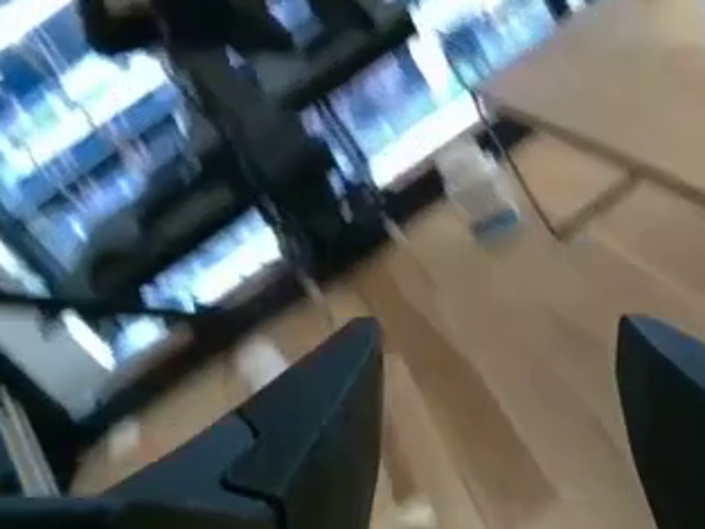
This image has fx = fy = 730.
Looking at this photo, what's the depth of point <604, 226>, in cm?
approximately 53.7 centimetres
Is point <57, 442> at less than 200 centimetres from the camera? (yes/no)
yes
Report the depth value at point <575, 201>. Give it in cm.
approximately 58.8 centimetres
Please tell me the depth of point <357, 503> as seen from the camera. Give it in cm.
approximately 8.7 centimetres
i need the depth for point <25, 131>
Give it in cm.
approximately 319.6 centimetres
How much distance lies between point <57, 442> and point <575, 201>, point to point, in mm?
approximately 591 millimetres
